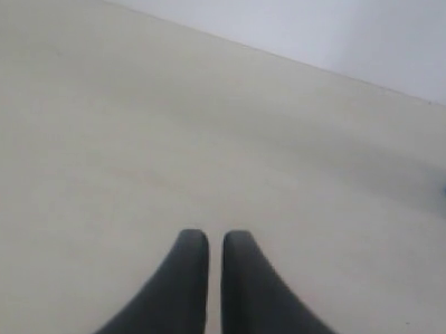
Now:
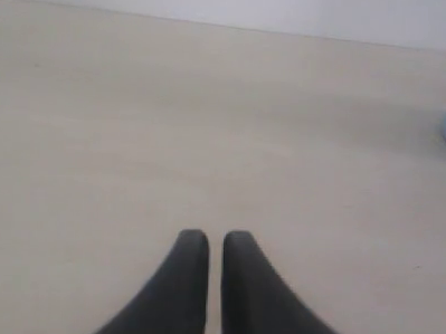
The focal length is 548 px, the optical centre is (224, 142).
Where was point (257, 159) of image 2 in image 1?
[262, 185]
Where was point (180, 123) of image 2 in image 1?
[191, 136]
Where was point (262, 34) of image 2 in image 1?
[282, 60]
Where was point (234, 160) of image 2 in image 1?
[239, 182]
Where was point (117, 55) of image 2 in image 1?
[138, 56]
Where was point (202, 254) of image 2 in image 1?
on the gripper
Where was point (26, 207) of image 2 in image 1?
[26, 194]
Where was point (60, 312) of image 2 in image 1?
[46, 309]
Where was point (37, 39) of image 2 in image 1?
[61, 27]
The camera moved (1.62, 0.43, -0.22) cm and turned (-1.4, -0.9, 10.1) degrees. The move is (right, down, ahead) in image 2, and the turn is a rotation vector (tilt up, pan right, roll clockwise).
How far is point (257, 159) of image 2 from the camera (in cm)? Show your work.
Match in image 1: (262, 185)
Lens distortion: small
With the camera's turn undone = (262, 185) rotated by (1.4, 0.9, -10.1) degrees = (276, 164)
Disparity in x = 276 − 257 = 19 px
Pixels from centre = 276 − 224 = 52 px
Depth = (focal length × move right − pixels from centre × move ahead) / disparity = (548 × 1.62 − 52 × (-0.22)) / 19 = (887.76 − (-11.44)) / 19 = 899.2 / 19 = 47.3 cm
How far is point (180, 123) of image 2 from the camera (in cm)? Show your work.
Match in image 1: (191, 136)
Lens distortion: small
With the camera's turn undone = (191, 136) rotated by (1.4, 0.9, -10.1) degrees = (198, 128)
Disparity in x = 198 − 180 = 18 px
Pixels from centre = 198 − 224 = -26 px
Depth = (focal length × move right − pixels from centre × move ahead) / disparity = (548 × 1.62 − (-26) × (-0.22)) / 18 = (887.76 − 5.72) / 18 = 882.04 / 18 = 49.0 cm
